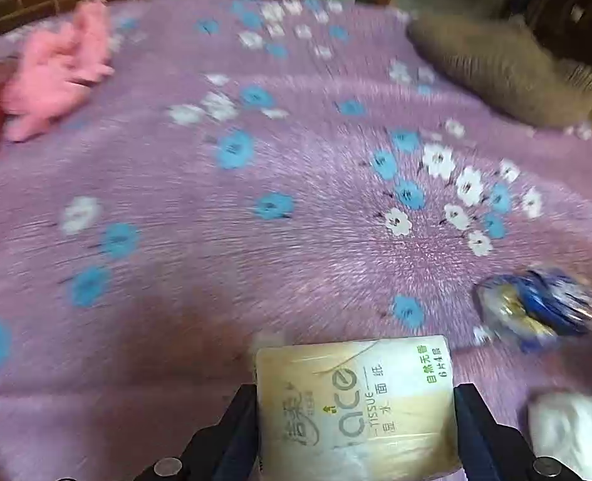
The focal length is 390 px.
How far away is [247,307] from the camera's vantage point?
0.158 meters

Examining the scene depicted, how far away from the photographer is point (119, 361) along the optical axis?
0.454 ft

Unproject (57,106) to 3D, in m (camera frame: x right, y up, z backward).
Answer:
(-0.170, 0.099, -0.224)

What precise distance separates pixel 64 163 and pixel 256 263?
13.8 cm

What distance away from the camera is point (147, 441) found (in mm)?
121

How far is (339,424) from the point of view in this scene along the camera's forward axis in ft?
0.304

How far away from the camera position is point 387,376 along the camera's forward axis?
3.97 inches

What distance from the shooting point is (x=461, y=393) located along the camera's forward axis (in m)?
0.095

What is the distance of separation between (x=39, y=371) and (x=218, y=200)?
11.7 centimetres

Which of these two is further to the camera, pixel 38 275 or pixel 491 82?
pixel 491 82

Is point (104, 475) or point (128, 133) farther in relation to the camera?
point (128, 133)

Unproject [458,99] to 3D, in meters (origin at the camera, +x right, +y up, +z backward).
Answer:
(0.130, 0.122, -0.288)

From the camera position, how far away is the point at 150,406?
13.0 cm

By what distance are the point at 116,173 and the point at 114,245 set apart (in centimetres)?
4.8

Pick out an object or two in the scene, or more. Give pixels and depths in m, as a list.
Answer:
- purple bedspread (228, 241): 0.176 m
- tissue pack (356, 416): 0.094 m

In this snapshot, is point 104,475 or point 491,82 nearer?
point 104,475

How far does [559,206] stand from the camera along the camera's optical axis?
217 millimetres

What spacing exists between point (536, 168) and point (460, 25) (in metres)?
0.188
